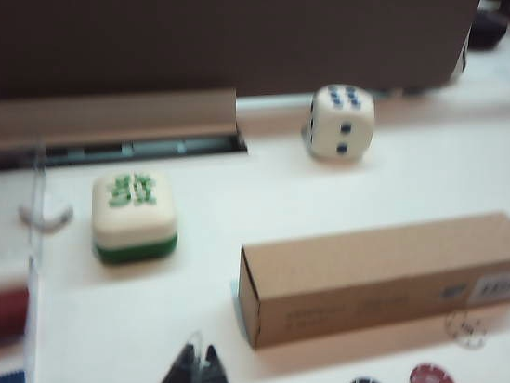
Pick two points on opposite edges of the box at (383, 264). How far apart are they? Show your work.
Real size ≈ 8.8 cm
Edge pixels: (379, 229), (391, 321)
Size in pixels = sqrt((391 - 379)^2 + (321 - 229)^2) = 93 px
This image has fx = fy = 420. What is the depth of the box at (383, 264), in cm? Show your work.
Distance from the camera = focal length * real size / size in pixels = 420 * 8.8 / 93 = 39.7 cm
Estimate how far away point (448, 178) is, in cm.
60.6
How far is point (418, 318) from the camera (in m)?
0.416
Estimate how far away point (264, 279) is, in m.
0.363
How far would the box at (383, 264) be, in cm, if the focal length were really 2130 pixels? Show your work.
Distance from the camera = focal length * real size / size in pixels = 2130 * 8.8 / 93 = 201.5 cm
